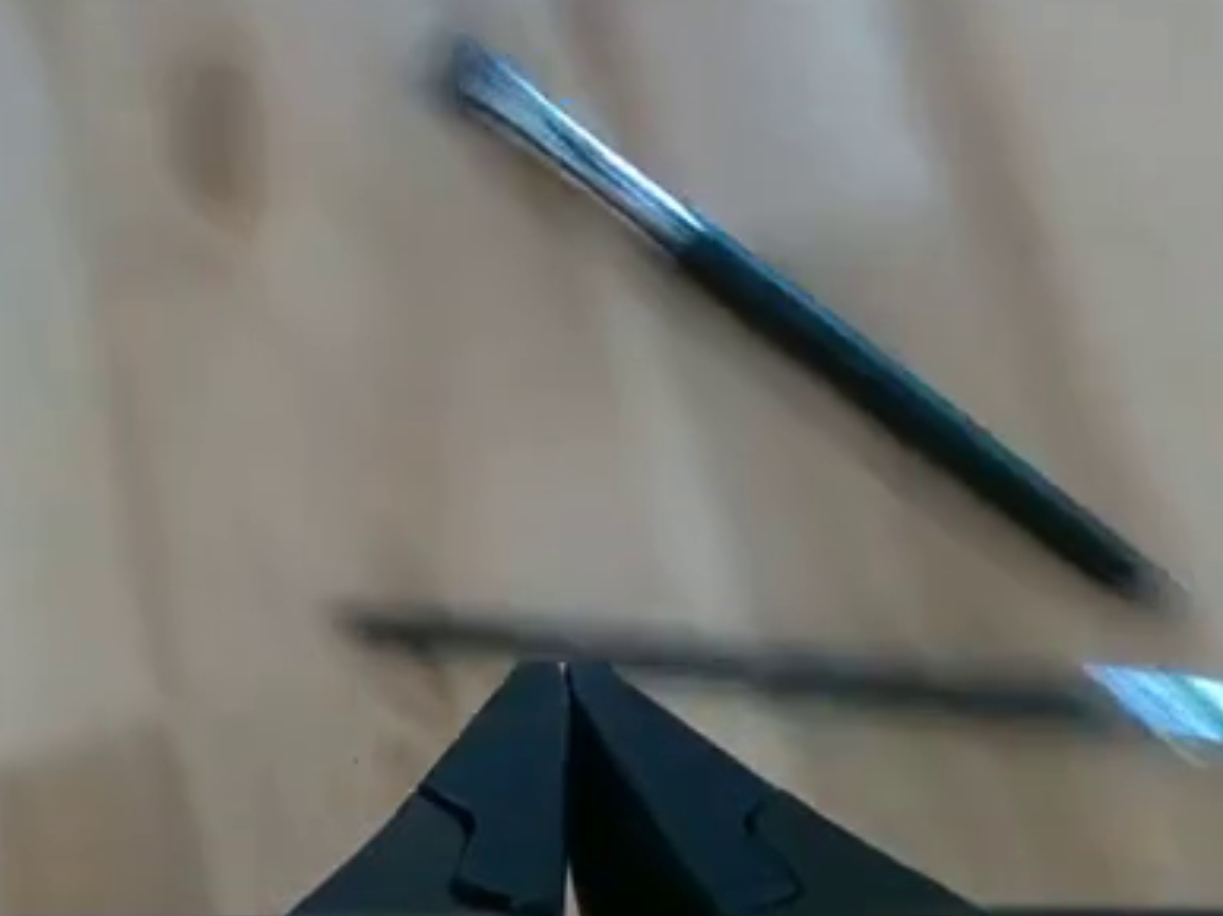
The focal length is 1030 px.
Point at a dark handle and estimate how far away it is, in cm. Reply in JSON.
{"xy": [936, 429], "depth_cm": 14.3}
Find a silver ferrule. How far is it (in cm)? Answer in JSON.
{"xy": [505, 99], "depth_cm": 17.2}
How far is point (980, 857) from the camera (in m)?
0.133
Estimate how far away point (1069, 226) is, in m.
0.144
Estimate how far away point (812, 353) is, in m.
0.150
